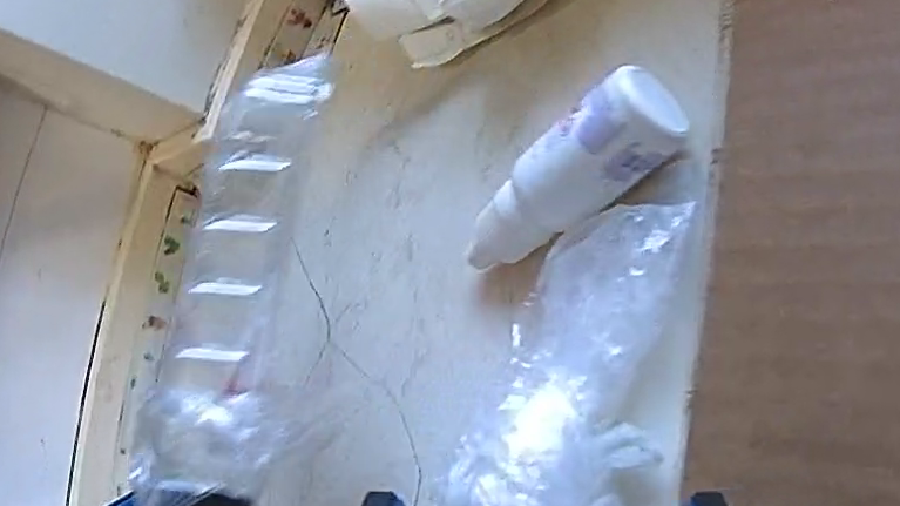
> Is the small white bottle too wide for the fingers, given they open to 4cm? Yes or no?
no
> Is it left or right that the small white bottle needs to move in order to be horizontally centred in the image?
left
